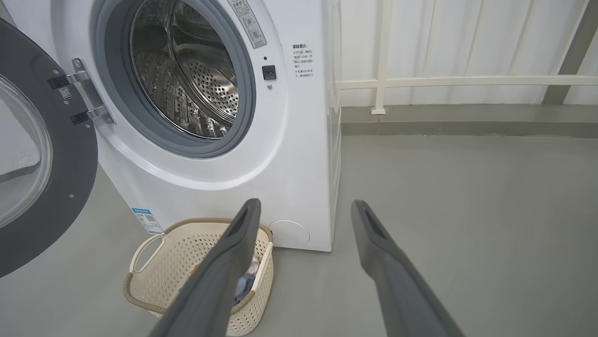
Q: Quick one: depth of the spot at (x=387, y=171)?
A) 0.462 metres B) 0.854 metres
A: B
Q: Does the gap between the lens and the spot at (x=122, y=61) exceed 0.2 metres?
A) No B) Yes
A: B
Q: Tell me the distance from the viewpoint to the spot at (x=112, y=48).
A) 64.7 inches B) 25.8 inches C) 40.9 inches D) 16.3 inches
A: D
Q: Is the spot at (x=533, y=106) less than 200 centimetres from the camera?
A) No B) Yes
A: B
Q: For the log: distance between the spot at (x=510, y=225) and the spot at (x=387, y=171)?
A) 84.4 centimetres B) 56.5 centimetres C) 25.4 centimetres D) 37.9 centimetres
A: D
